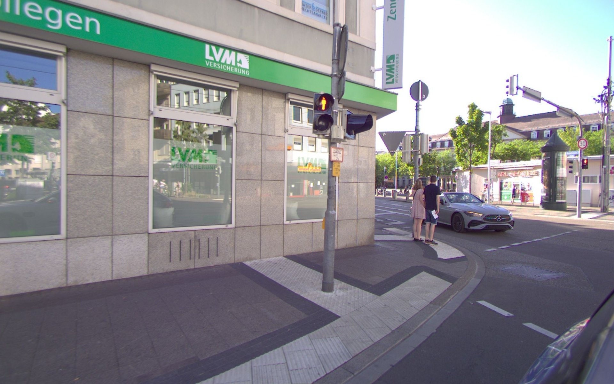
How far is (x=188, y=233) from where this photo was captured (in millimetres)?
5436

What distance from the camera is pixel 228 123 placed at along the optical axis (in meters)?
5.83

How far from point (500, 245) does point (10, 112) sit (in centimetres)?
1272

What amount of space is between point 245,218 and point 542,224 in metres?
12.7

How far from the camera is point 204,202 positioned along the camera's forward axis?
5627mm

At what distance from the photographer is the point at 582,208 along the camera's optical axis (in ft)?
71.3

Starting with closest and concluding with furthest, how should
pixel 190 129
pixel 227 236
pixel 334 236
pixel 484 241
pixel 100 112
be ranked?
pixel 100 112 < pixel 227 236 < pixel 334 236 < pixel 484 241 < pixel 190 129

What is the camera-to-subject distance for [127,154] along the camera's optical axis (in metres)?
4.89

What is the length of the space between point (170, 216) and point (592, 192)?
32.4m

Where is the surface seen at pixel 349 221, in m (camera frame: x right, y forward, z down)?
(1.11, 7.59, 0.77)

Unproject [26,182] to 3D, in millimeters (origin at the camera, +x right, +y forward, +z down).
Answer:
(-3672, 4219, -80)

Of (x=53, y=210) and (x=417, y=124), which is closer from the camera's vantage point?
(x=53, y=210)

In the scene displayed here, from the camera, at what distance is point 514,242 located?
8.85 meters

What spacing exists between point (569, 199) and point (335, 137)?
83.4 feet

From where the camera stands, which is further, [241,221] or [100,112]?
[241,221]

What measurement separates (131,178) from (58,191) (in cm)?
93

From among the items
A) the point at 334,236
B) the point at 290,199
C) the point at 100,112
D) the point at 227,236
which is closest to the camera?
the point at 100,112

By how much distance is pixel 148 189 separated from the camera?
16.6 ft

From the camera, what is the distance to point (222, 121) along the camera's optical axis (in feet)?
19.0

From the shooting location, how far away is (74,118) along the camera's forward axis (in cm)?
451

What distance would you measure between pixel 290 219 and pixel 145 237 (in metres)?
2.76

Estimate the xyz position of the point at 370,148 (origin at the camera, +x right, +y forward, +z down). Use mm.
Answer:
(1708, 7978, -975)

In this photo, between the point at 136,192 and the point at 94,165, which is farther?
the point at 136,192
